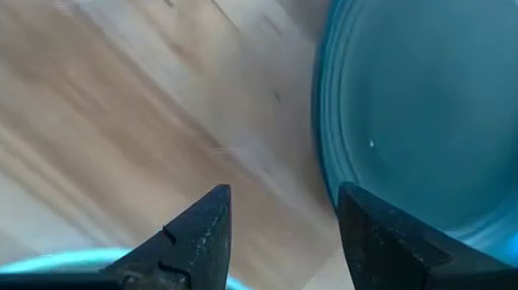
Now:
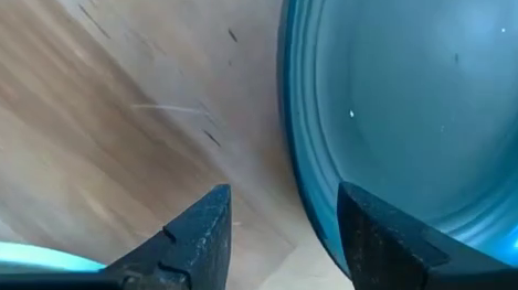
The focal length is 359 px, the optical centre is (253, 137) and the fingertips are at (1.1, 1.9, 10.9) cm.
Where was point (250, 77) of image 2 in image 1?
[291, 124]
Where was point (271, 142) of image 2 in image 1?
[309, 169]
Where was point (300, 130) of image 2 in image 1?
[329, 150]
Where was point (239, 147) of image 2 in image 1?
[286, 175]
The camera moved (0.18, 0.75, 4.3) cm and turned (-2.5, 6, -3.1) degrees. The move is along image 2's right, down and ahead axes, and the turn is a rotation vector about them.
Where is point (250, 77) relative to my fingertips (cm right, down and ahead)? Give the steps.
In image 1: (291, 124)
Lens distortion: small
With the camera's turn undone = (291, 124) rotated by (2.5, -6, 3.1) degrees = (254, 109)
Parallax in y = 109 - 77 = 32 px
Pixels from centre = 109 - 137 = -28 px
Depth = (focal length * move down - pixels from centre * move ahead) / parallax = (359 * 0.75 - (-28) * 4.3) / 32 = (269.25 - (-120.4)) / 32 = 389.65 / 32 = 12.2 cm
Right of the camera = (x - centre x) * depth / focal length = (250 - 253) * 12.2 / 359 = -0.1 cm
Down from the camera = (y - centre y) * depth / focal length = (77 - 137) * 12.2 / 359 = -2.0 cm
From the fingertips = (right, down, depth) - fingertips = (-0.1, -2.0, 12.2) - (1.1, 1.9, 10.9) = (-1.2, -3.9, 1.3) cm
If I closed now, would that point be between the fingertips? no
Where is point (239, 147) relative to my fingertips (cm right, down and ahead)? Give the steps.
In image 1: (286, 175)
Lens distortion: small
With the camera's turn undone = (286, 175) rotated by (2.5, -6, 3.1) degrees = (247, 160)
Parallax in y = 160 - 147 = 13 px
Pixels from centre = 160 - 137 = 23 px
Depth = (focal length * move down - pixels from centre * move ahead) / parallax = (359 * 0.75 - 23 * 4.3) / 13 = (269.25 - 98.9) / 13 = 170.35 / 13 = 13.1 cm
Right of the camera = (x - centre x) * depth / focal length = (239 - 253) * 13.1 / 359 = -0.5 cm
Down from the camera = (y - centre y) * depth / focal length = (147 - 137) * 13.1 / 359 = 0.4 cm
From the fingertips = (right, down, depth) - fingertips = (-0.5, 0.4, 13.1) - (1.1, 1.9, 10.9) = (-1.6, -1.5, 2.2) cm
If I closed now, would that point be between the fingertips? no
